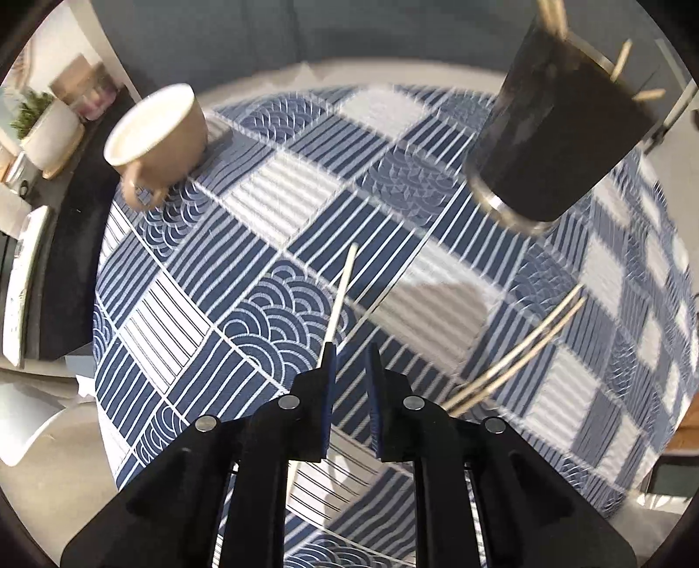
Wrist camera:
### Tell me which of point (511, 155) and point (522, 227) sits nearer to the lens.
Point (511, 155).

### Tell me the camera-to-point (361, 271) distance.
About 7.3 inches.

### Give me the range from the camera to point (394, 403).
About 3.2 inches.

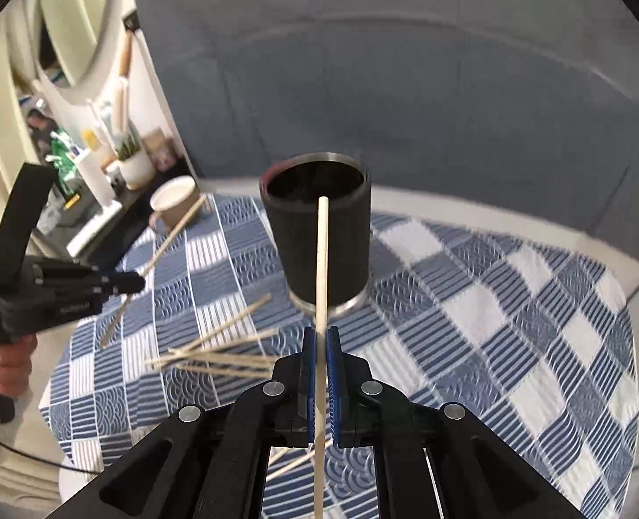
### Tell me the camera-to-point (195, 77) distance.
About 15.9 inches.

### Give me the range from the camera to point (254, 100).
About 16.6 inches.

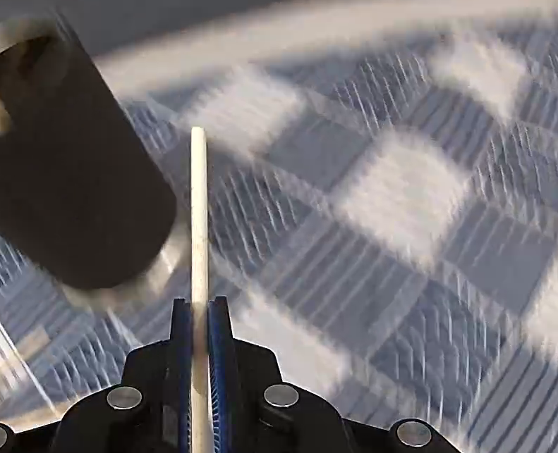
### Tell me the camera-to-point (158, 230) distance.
About 10.3 inches.

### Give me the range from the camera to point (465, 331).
About 9.2 inches.

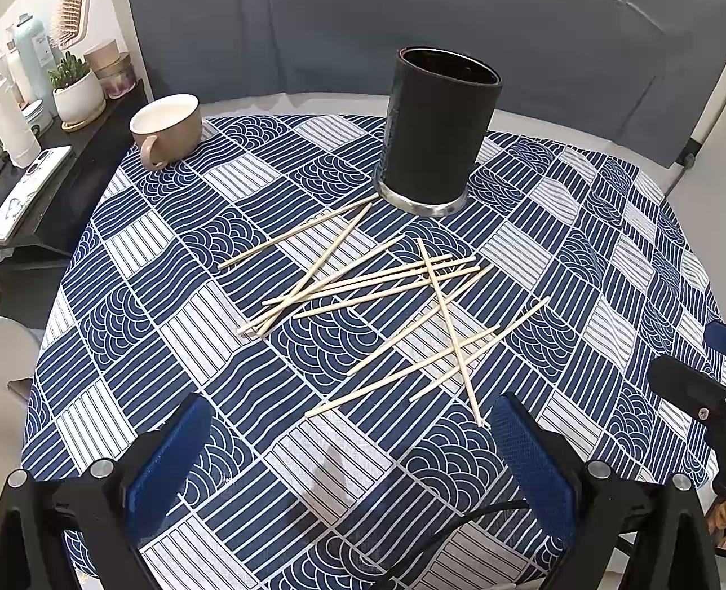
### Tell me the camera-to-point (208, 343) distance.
About 10.9 inches.

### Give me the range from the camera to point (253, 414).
About 9.9 inches.

